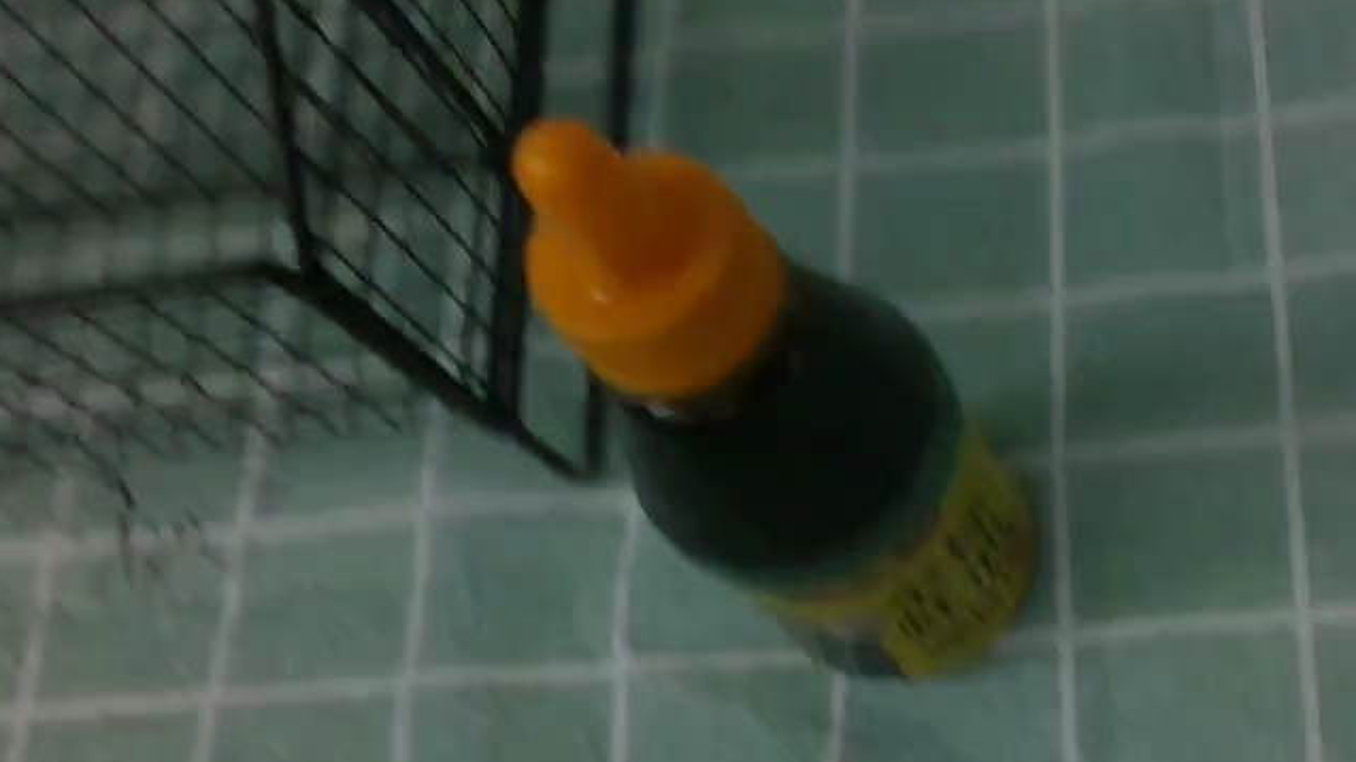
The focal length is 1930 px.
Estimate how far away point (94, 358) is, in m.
0.474
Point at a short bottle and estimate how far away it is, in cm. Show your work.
Position in the image: (822, 482)
Endpoints: (654, 523), (841, 283)
Size in pixels = √((841 − 654)² + (523 − 283)²) = 304 px
True size ≈ 4.9 cm
Depth = focal length × true size / size in pixels = 1930 × 4.9 / 304 = 31.1 cm
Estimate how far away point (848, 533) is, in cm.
30.9
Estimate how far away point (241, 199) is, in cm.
47.9
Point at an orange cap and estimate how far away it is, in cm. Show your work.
Position in the image: (652, 262)
Endpoints: (526, 130), (740, 367)
Size in pixels = √((740 − 526)² + (367 − 130)²) = 319 px
True size ≈ 4.5 cm
Depth = focal length × true size / size in pixels = 1930 × 4.5 / 319 = 27.2 cm
